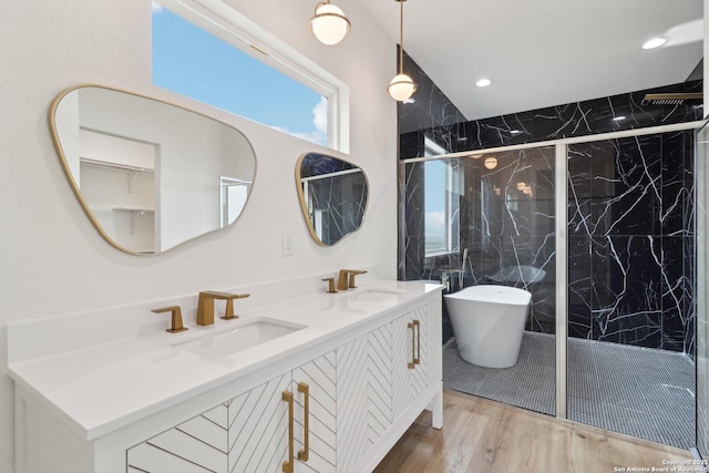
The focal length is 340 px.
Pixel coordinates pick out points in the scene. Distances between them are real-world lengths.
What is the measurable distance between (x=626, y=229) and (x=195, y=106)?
3.55m

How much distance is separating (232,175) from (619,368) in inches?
128

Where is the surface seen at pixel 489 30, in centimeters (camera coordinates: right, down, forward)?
(99, -152, 253)

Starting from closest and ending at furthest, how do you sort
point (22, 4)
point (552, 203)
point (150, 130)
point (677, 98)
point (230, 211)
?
point (22, 4), point (150, 130), point (230, 211), point (552, 203), point (677, 98)

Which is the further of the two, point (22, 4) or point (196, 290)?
point (196, 290)

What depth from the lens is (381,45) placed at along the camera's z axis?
8.23ft

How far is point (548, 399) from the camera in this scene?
222 centimetres

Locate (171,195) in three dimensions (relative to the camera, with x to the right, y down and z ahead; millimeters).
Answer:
(-662, -148, 1240)

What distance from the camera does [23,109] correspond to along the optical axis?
0.90 meters

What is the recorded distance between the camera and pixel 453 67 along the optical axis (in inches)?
120

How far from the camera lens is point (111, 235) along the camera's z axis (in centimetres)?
106

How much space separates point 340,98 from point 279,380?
176 cm

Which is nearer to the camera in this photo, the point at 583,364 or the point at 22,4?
the point at 22,4

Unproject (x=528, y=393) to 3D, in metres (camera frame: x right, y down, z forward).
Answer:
(1.17, 1.06, 2.31)

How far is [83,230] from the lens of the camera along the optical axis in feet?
3.28

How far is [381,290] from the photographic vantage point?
80.4 inches

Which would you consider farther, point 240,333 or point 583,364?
point 583,364

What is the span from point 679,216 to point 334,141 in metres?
3.16

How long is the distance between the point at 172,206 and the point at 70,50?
1.71ft

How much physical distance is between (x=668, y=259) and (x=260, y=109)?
359cm

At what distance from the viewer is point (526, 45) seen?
107 inches

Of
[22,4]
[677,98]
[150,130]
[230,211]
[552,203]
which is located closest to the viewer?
[22,4]

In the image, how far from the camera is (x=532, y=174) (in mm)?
2486
